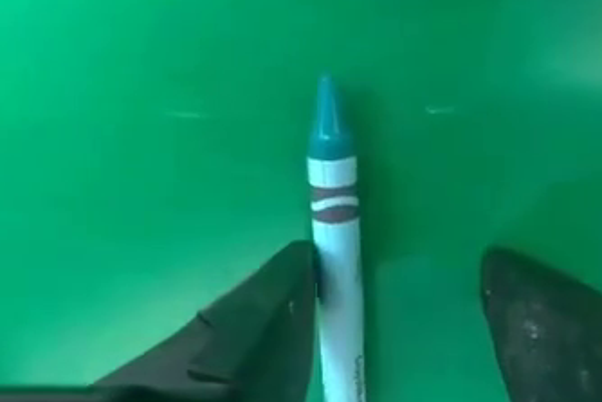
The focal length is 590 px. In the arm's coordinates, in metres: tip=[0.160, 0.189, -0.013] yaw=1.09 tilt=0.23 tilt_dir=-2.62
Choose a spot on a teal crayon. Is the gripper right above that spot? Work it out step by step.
Teal crayon: pixel (336, 251)
Going straight down, the gripper lands at: (405, 267)
Offset right in the picture ~ -0.010 m
Offset up in the picture ~ 0.007 m
Picture right, in the arm's axes = (cos(yaw), sin(yaw)) = (cos(1.09), sin(1.09)) = (0.462, 0.887)
Picture up, in the arm's axes = (-sin(yaw), cos(yaw)) = (-0.887, 0.462)
Move = offset right * picture right + offset up * picture up = -0.010 * (0.462, 0.887) + 0.007 * (-0.887, 0.462) = (-0.011, -0.006) m
Goal = tip + move = (0.160, 0.189) + (-0.011, -0.006) = (0.149, 0.183) m
Distance to move = sqrt((-0.011)**2 + (-0.006)**2) = 0.013 m
Lined up (within 0.02 m)? 0.013 < 0.02, so yes
